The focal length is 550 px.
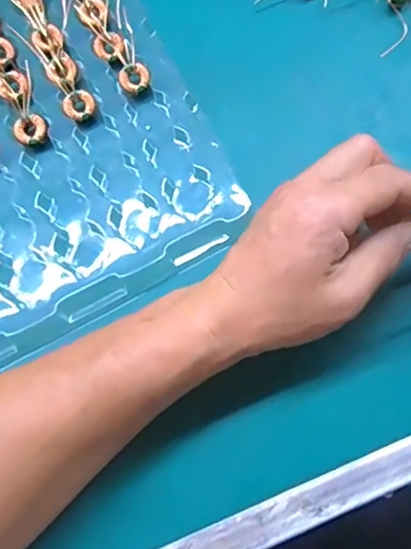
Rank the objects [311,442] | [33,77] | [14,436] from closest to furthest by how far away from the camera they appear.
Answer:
[14,436] → [311,442] → [33,77]

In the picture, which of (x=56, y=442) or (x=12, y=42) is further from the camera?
(x=12, y=42)

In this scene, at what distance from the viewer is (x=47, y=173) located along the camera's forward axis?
36.4cm

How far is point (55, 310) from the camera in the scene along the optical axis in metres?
0.334

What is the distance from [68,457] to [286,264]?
136 millimetres

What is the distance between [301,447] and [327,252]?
0.383 feet

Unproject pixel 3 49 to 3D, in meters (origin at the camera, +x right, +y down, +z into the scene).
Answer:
(-0.143, -0.159, 0.376)

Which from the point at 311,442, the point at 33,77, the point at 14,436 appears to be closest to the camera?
the point at 14,436

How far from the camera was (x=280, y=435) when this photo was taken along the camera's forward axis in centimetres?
31.9

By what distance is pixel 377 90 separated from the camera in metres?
0.367

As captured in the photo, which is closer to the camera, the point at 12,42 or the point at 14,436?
the point at 14,436

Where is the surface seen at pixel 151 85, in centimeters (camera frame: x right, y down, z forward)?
(-3.7, -12.8, 36.1)

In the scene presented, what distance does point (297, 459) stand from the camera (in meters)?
0.314

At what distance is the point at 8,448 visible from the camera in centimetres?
27.1

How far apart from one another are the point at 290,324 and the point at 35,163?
0.665 ft

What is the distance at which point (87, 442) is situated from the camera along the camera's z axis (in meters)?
0.280

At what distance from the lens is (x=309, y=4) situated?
14.72 inches

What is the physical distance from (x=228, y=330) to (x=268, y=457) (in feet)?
0.272

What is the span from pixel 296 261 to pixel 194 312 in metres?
0.061

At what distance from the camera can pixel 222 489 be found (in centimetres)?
31.6

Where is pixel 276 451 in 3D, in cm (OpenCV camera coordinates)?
(3.9, 9.4, 31.7)

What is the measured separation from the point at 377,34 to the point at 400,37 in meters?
0.016

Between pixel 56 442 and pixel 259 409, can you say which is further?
pixel 259 409
